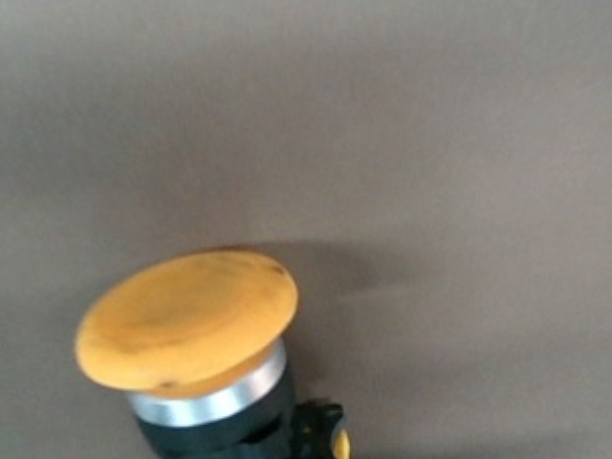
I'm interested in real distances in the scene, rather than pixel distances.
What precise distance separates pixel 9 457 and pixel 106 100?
0.276 feet

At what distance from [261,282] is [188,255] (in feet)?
0.072

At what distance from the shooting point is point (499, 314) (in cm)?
15.7

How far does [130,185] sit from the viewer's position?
150mm

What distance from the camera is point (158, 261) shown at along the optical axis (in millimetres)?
156

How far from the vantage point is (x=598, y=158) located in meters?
0.144

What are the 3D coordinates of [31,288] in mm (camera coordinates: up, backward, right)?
(-12, -159, -54)

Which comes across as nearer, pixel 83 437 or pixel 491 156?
pixel 491 156

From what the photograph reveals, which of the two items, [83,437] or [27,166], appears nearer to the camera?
[27,166]

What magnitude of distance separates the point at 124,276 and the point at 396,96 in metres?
0.064

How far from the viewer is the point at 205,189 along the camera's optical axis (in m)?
0.150

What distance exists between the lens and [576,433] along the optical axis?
16.7 centimetres

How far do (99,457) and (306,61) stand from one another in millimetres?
98

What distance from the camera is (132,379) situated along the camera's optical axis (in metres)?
0.125

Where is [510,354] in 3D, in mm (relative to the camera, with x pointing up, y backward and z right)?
(-26, -160, 43)

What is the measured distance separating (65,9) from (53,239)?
0.044 m

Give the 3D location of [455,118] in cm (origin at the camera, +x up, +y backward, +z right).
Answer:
(2.0, -14.2, 2.8)

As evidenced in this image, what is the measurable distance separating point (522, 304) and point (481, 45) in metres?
0.053

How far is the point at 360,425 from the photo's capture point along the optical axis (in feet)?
0.553

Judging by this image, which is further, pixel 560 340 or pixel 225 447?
pixel 560 340

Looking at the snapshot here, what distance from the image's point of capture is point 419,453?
0.170 m
